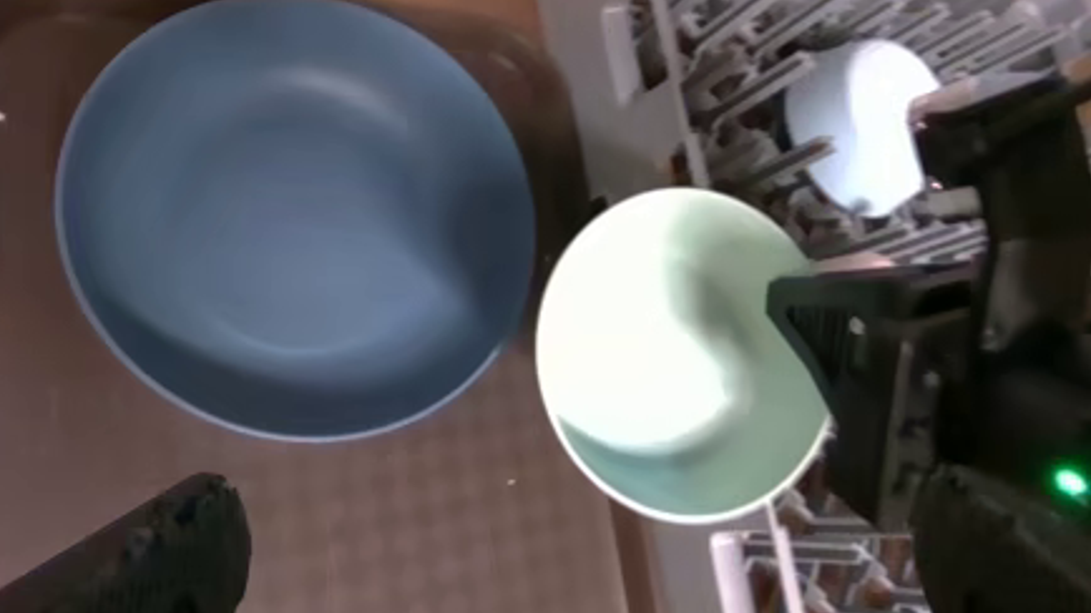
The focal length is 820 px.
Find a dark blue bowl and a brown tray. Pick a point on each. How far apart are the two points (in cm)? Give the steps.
Dark blue bowl: pixel (297, 209), depth ≈ 39.3 cm
Brown tray: pixel (436, 546), depth ≈ 38.3 cm
Gap across the image ≈ 17.3 cm
Depth gap = 39.3 - 38.3 = 1.0 cm
Straight-line distance = √(gap across the image² + depth gap²) = √(17.3² + 1.0²) = 17.3 cm
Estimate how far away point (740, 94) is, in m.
0.52
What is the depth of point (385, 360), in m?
0.38
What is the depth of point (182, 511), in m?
0.08
